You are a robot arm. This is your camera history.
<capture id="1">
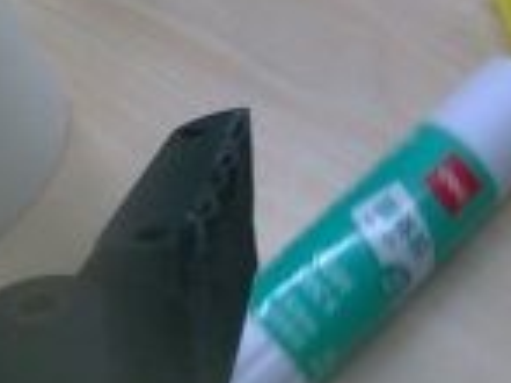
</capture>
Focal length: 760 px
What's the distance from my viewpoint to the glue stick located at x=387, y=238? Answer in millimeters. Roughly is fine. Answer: Around 152 mm.
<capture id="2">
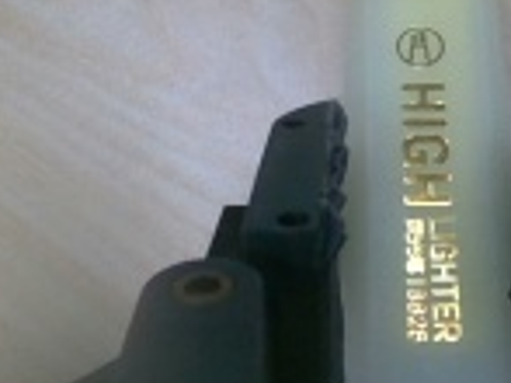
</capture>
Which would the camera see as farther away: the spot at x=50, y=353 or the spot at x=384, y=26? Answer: The spot at x=50, y=353.
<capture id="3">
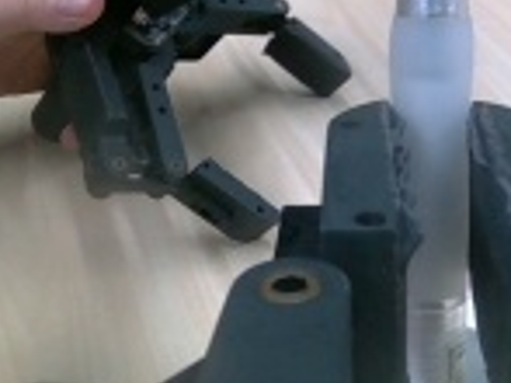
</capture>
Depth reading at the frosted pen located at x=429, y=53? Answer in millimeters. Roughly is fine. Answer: Around 97 mm.
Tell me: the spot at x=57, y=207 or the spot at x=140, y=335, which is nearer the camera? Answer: The spot at x=140, y=335.
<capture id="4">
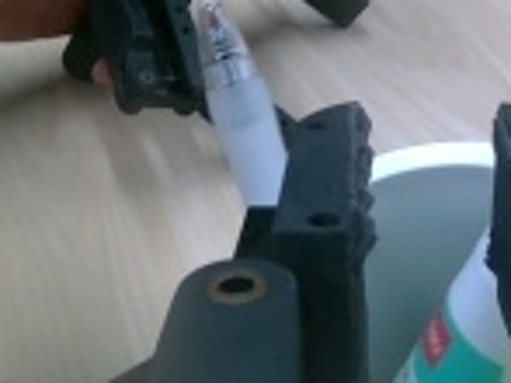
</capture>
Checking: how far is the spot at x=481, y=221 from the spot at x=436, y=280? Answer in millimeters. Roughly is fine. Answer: Around 21 mm.
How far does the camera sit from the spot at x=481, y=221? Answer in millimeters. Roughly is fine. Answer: Around 170 mm.
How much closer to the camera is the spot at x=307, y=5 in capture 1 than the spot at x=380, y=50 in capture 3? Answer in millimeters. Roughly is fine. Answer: 172 mm.
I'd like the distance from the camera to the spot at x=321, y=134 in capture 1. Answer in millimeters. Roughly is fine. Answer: Around 198 mm.
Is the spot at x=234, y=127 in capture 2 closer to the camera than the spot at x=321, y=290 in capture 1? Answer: Yes.
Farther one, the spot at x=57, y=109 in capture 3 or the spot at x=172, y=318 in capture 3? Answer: The spot at x=57, y=109 in capture 3.
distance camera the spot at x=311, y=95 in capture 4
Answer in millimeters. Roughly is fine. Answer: Around 349 mm.
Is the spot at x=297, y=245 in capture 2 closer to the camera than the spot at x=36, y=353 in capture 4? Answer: Yes.
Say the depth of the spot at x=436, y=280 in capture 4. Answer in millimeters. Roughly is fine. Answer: Around 183 mm.
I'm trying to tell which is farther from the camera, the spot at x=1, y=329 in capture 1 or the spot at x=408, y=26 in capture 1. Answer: The spot at x=408, y=26 in capture 1.
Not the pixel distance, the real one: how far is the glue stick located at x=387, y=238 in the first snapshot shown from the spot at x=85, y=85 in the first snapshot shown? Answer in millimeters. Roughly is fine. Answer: Around 113 mm.
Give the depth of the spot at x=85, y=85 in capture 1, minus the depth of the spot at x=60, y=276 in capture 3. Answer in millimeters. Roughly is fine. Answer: -100 mm.
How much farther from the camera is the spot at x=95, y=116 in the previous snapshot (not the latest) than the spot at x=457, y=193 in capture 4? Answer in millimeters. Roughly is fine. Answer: 113 mm.
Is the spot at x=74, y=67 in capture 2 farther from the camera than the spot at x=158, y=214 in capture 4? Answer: No.
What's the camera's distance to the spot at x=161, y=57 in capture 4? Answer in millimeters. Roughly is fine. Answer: Around 295 mm.
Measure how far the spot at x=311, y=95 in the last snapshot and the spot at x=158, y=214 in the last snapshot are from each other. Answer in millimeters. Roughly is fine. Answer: Around 89 mm.
